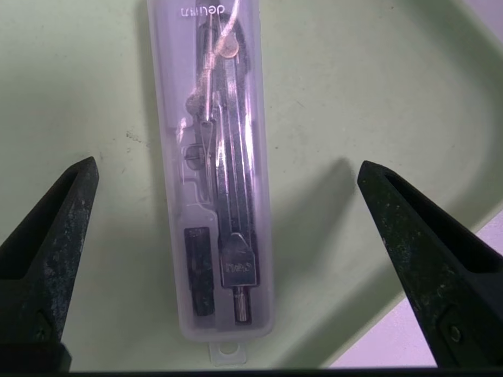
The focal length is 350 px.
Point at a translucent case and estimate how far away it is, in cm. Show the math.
Pixel: (203, 18)
Edges: (164, 166), (266, 160)
Size in the image = √((266 − 164)² + (166 − 160)²) = 102 px
Physical size ≈ 3.6 cm
Distance = focal length × physical size ÷ size in the image = 350 × 3.6 ÷ 102 = 12.4 cm
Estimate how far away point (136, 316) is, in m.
0.14
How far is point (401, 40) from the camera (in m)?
0.13
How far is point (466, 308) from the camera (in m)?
0.07
